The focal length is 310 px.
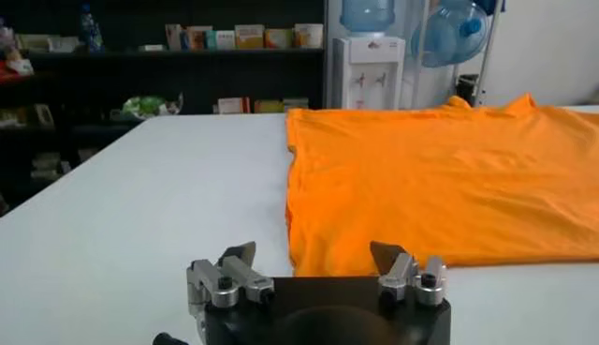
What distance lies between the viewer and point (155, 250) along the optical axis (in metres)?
0.259

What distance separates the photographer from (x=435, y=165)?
0.392 metres

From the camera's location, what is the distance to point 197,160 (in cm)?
42.7

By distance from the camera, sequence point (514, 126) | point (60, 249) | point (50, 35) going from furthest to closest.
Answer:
point (50, 35)
point (514, 126)
point (60, 249)

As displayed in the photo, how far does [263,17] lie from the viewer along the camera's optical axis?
5.505ft

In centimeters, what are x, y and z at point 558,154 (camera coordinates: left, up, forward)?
(-34.9, 2.9, 41.5)

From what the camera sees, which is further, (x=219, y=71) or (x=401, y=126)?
(x=219, y=71)

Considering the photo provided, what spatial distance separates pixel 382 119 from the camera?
568mm

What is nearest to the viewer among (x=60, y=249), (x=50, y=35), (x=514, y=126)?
(x=60, y=249)

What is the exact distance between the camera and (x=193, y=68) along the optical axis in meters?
1.764

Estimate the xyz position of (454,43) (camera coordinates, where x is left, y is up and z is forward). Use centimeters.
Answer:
(-69.8, 60.3, 140.0)

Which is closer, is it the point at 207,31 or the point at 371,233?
the point at 371,233

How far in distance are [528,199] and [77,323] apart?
398 mm

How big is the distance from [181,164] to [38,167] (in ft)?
6.886

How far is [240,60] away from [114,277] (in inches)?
66.85

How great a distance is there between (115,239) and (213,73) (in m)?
1.672

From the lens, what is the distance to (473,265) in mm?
236

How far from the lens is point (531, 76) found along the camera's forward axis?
189.4 centimetres

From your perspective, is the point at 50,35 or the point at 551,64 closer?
the point at 50,35

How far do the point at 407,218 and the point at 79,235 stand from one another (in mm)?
306

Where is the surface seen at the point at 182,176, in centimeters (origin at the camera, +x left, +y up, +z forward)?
(14.9, -0.2, 38.3)

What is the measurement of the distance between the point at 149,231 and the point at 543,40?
2.342 meters

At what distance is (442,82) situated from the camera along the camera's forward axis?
1889 millimetres
